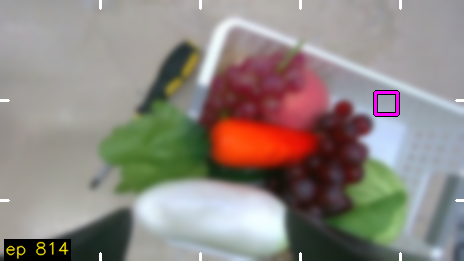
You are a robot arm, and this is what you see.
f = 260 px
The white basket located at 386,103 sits 262 mm from the gripper's fingertips.
